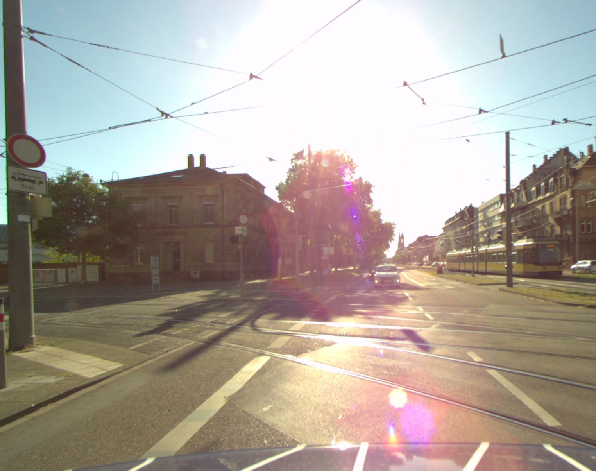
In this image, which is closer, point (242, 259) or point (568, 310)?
point (568, 310)

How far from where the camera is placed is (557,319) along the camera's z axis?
7797 millimetres

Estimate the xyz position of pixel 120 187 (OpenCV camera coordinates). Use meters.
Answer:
(-16.65, -4.46, 39.46)

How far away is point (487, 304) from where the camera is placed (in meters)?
11.1

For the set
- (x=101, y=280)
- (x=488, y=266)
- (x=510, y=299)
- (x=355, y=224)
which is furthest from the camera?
(x=355, y=224)

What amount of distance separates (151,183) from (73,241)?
8643 millimetres

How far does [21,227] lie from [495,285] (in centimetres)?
3380

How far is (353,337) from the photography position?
24.5 ft

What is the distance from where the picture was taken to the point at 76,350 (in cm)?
785

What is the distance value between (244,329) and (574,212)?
5123cm

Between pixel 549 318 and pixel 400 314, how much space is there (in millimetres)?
3958

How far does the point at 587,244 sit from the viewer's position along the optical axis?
41.6 m

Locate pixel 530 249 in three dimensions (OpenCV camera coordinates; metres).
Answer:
(18.60, 1.03, 25.44)

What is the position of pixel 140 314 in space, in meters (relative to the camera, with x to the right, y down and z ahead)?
(-5.09, 2.73, 13.05)

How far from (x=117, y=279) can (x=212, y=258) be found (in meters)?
9.62

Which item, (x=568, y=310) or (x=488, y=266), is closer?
(x=568, y=310)

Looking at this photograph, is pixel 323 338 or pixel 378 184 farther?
pixel 378 184

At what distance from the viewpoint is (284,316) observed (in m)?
11.1

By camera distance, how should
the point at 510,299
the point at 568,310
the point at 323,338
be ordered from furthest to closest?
1. the point at 510,299
2. the point at 568,310
3. the point at 323,338

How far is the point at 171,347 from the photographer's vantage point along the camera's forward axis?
759cm

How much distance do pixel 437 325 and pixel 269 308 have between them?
22.9ft

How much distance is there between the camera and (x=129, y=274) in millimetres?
38657

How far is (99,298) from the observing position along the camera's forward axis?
21.5 m
